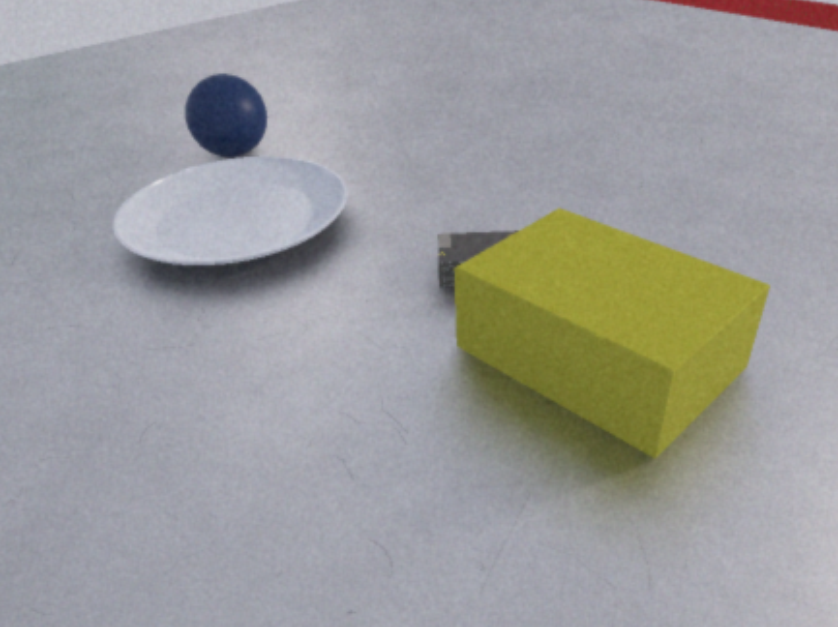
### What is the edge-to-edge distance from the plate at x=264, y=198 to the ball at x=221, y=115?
0.7 inches

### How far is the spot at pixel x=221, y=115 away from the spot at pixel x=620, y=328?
15.6 inches

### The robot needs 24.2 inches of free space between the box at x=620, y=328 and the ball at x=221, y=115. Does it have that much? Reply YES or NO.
NO

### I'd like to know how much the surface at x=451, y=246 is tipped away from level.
0 deg

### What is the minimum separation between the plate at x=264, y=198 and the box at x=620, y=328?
5.4 inches

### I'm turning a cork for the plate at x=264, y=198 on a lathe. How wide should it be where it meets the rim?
6.3 inches

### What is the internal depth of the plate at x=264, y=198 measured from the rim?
0.5 inches

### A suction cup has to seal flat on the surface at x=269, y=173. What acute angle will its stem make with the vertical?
22 deg

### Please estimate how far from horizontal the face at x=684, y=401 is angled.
90 deg

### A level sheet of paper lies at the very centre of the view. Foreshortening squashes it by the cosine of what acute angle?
55 deg

